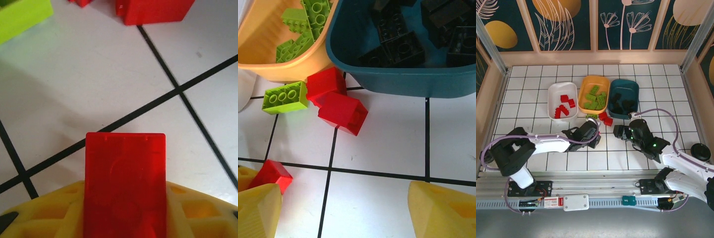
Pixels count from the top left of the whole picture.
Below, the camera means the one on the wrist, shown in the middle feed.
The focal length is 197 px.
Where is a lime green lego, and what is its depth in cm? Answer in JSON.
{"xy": [285, 97], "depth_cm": 25.9}
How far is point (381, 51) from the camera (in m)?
0.216
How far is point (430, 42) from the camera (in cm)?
21.8
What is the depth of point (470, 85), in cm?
15.6
